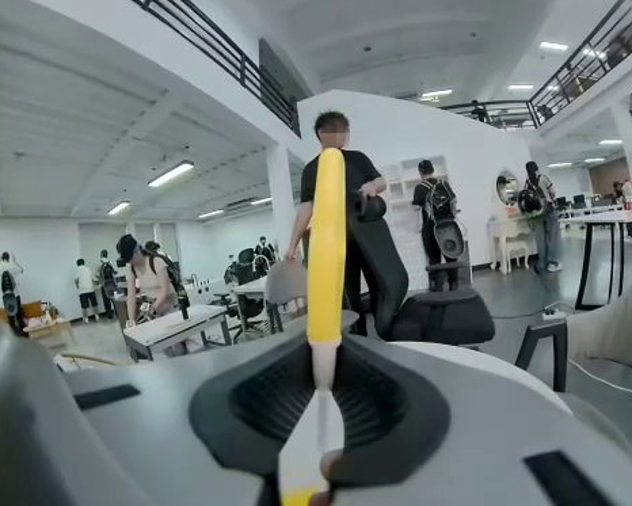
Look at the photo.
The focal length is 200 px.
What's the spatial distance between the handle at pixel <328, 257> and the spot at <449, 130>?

3.68 m

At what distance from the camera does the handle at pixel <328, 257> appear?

0.08 m

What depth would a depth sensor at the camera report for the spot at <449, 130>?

2.48 m

